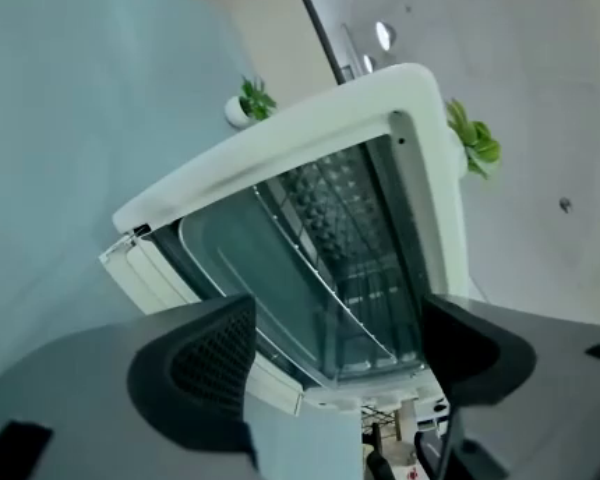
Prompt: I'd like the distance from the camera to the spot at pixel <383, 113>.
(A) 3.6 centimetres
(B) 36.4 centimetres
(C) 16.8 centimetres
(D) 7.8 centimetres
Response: D

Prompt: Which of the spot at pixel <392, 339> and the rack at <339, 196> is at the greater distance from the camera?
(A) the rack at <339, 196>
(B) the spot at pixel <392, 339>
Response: A

